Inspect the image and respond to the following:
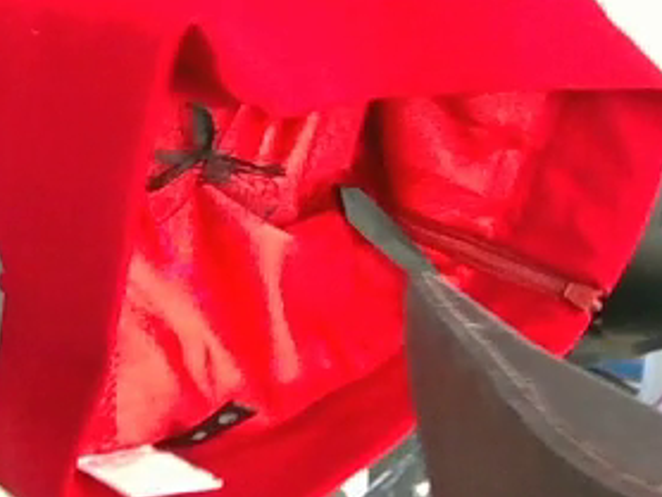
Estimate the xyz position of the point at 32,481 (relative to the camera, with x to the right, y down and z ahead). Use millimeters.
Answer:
(-62, 49, 193)

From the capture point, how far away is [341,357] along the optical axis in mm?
309

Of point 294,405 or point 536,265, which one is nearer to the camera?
point 294,405

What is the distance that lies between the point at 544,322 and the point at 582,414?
0.25 meters

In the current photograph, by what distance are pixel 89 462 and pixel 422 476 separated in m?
0.24

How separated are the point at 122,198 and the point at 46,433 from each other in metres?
0.06

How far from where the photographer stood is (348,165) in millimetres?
335

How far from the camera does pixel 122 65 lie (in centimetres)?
15.8

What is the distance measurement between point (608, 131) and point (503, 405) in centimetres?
26.1

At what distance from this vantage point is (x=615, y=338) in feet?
1.70

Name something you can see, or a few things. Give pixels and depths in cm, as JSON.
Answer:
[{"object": "white label", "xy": [148, 474], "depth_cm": 23.7}]

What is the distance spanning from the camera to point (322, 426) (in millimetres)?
287

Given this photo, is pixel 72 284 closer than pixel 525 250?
Yes

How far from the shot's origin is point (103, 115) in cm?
16.2

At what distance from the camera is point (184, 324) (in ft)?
0.90

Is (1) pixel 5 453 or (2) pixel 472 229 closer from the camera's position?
(1) pixel 5 453

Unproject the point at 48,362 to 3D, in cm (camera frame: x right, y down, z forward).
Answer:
(-5.6, 2.3, 18.2)

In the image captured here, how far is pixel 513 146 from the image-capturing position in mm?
348
